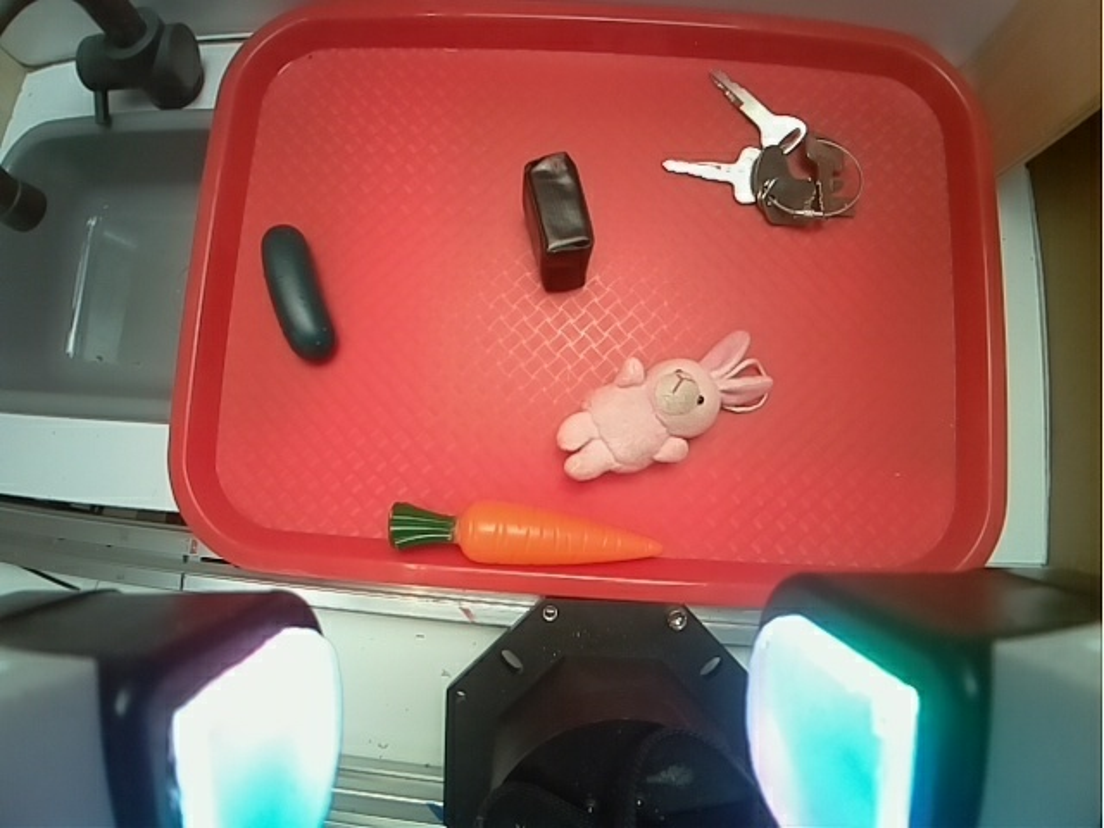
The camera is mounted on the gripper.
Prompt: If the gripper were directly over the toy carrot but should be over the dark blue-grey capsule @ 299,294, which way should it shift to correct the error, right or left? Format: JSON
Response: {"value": "left"}

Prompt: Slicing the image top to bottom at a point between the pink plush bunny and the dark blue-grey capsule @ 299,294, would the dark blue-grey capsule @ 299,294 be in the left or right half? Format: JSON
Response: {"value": "left"}

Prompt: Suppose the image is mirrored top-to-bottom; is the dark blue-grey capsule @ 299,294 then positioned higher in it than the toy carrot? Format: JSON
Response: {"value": "no"}

